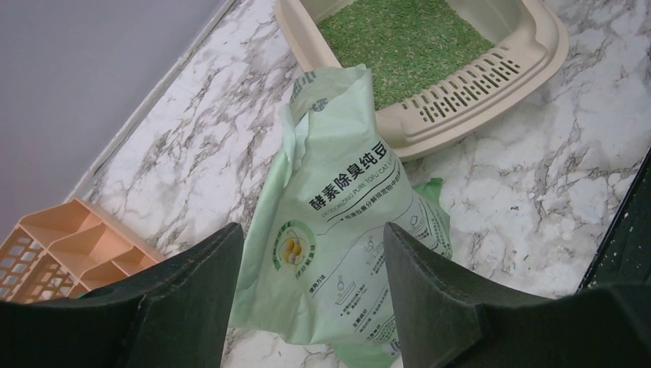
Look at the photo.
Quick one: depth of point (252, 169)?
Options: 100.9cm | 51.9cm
51.9cm
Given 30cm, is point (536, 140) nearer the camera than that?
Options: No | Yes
No
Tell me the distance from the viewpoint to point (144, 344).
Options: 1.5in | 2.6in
2.6in
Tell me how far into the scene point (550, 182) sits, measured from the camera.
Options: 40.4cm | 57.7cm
40.4cm
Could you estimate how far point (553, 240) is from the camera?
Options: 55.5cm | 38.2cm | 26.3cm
38.2cm
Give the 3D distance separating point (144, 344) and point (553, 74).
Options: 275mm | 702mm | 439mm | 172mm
439mm
